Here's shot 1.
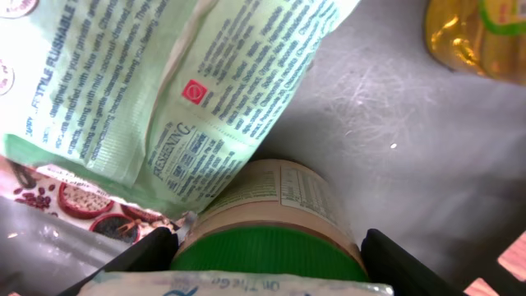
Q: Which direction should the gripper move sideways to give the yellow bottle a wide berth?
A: left
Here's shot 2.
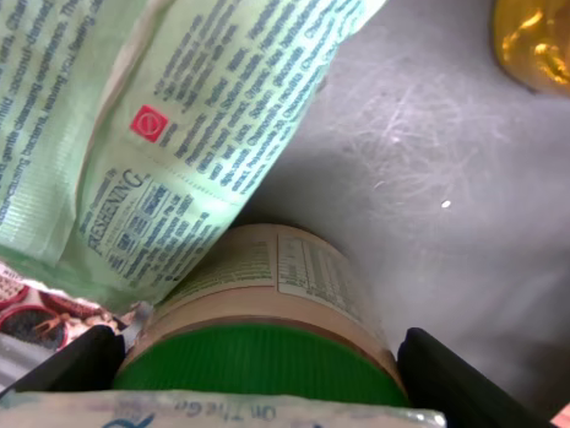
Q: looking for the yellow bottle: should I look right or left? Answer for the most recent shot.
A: right
